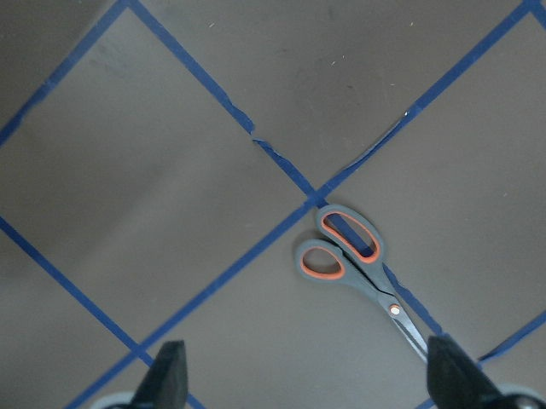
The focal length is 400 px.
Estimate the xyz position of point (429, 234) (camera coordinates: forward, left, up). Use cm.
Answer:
(37.1, -14.5, -2.7)

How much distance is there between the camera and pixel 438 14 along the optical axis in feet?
1.083

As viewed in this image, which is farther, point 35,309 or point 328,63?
point 35,309

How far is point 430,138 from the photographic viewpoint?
0.352 m

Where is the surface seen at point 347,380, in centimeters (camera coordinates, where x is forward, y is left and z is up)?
(40.7, -7.5, -17.9)

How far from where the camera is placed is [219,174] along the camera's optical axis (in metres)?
0.365

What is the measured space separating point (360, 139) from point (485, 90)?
0.372ft

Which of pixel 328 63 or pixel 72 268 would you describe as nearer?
pixel 328 63

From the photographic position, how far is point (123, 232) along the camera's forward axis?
38.0 cm

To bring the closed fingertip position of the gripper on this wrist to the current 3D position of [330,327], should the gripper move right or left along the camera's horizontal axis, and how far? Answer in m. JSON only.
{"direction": "right", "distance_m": 0.044}

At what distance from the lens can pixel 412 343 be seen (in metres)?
0.395

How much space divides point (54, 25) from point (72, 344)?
1.011ft

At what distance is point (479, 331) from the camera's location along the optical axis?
0.390 m

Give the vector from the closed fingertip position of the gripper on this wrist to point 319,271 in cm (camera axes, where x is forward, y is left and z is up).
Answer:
(22.2, -3.1, -0.5)

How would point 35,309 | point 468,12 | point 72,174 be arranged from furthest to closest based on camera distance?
point 35,309 > point 72,174 > point 468,12

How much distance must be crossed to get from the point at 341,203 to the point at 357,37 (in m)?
0.144

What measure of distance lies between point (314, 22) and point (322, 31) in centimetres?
1.0

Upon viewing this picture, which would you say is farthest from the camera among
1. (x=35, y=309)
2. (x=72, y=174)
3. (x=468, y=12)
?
(x=35, y=309)

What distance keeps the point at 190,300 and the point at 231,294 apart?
4.1 centimetres

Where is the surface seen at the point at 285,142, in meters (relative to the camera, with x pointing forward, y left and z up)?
(0.357, -0.010, 0.057)

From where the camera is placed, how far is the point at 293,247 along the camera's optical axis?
0.378 meters

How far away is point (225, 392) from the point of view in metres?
0.414

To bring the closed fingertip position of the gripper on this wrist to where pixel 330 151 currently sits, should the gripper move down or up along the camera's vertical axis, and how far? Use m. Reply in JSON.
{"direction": "up", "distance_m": 0.107}

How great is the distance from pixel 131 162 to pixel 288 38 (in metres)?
0.179

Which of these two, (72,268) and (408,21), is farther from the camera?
(72,268)

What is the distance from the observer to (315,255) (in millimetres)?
380

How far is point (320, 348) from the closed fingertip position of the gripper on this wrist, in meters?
0.258
